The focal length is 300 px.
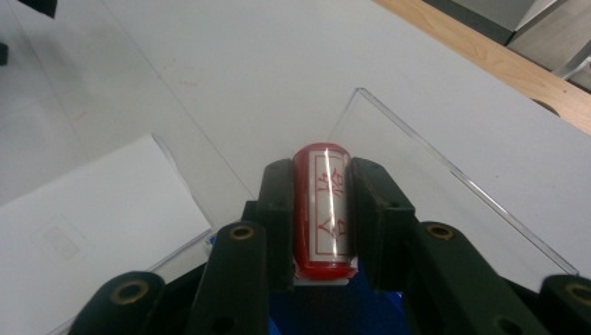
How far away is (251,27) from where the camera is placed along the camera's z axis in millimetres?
365

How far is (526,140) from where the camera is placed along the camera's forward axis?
28.8cm

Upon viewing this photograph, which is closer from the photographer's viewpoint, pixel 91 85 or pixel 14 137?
pixel 14 137

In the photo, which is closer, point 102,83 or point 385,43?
point 102,83

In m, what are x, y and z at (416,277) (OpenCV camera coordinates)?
(0.029, 0.026, 0.071)

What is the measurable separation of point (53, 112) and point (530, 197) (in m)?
0.43

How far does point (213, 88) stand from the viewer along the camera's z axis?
0.30 metres

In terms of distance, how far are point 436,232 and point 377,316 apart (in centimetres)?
13.4

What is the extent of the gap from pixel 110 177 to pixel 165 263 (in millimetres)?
87

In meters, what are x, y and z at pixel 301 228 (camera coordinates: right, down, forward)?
(0.002, 0.018, 0.091)

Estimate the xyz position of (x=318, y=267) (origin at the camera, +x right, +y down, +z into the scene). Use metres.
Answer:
(0.007, 0.029, 0.086)

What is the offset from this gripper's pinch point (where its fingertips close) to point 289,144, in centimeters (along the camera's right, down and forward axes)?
(-1.4, -2.7, 15.8)

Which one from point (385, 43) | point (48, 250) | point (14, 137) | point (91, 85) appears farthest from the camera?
point (385, 43)

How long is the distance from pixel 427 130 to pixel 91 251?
29.4cm

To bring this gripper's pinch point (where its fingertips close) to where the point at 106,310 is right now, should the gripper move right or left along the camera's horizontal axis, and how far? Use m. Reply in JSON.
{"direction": "left", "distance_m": 0.042}

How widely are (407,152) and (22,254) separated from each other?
303mm

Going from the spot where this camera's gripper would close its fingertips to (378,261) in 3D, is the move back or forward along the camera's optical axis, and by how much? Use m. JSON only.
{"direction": "back", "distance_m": 0.036}

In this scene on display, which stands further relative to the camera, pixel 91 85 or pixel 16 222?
pixel 91 85

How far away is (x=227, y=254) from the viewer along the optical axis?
0.06m

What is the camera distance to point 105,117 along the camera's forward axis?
0.28m

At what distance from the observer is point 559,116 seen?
1.085 ft

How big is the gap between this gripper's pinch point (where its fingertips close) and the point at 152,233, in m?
0.16

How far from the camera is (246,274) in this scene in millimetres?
58

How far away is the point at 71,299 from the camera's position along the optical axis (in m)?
0.19

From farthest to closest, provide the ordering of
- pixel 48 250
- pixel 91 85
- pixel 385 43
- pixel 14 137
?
pixel 385 43, pixel 91 85, pixel 14 137, pixel 48 250

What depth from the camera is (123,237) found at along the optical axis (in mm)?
214

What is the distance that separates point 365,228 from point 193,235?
165 mm
